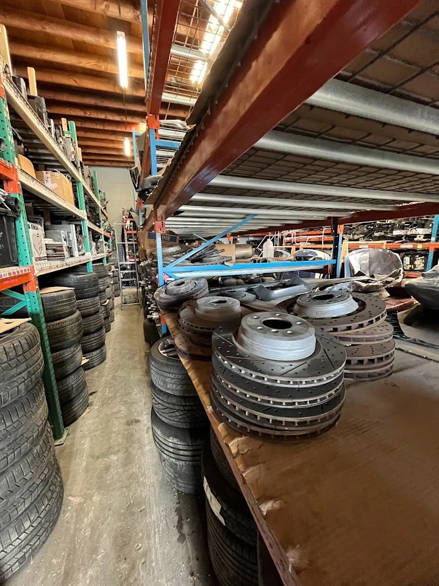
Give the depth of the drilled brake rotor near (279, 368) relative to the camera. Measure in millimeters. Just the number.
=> 693
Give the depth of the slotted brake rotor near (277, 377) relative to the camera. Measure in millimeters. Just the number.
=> 660
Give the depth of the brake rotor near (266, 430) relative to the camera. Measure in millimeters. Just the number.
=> 652
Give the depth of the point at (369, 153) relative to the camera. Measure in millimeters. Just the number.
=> 917
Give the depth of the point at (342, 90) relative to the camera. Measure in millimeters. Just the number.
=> 650
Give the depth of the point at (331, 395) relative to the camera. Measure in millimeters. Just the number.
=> 680
